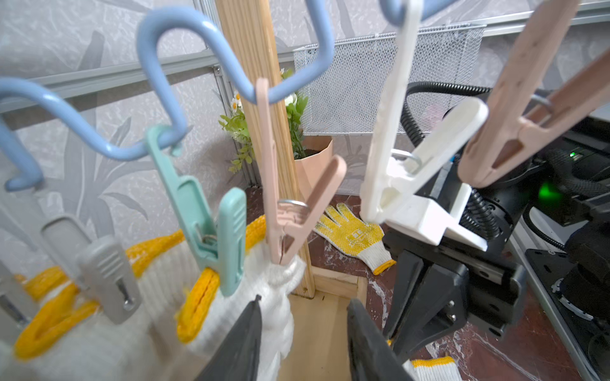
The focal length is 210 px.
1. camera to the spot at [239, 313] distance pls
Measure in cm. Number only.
13.4
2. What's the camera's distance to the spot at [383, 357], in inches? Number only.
2.5
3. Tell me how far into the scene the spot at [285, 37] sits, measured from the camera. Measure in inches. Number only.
21.7
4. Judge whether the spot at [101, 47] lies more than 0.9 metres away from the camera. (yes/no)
No.
